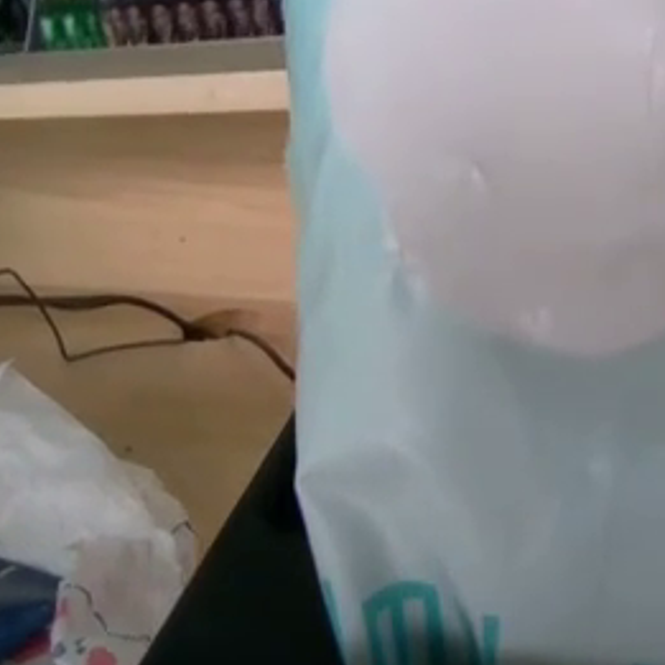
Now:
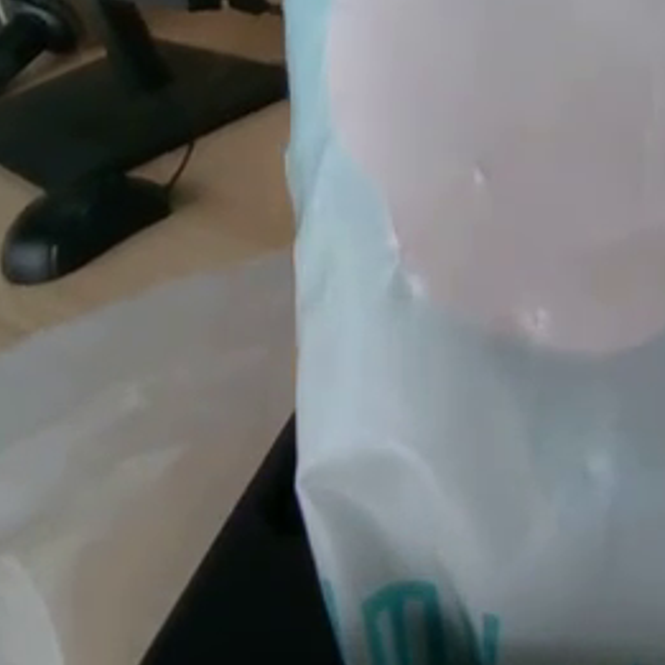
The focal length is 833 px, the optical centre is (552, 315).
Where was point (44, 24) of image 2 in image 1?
out of view
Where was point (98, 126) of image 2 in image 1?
out of view
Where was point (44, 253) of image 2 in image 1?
out of view
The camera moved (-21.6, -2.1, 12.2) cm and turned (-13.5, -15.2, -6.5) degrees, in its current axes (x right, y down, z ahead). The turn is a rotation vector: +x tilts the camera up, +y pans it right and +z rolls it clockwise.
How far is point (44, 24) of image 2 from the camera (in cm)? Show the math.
Same point in image 1: out of view, so can't triangulate
Estimated depth ≈ 76.5 cm
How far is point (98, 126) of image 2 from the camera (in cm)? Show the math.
Same point in image 1: out of view, so can't triangulate
Estimated depth ≈ 57.6 cm
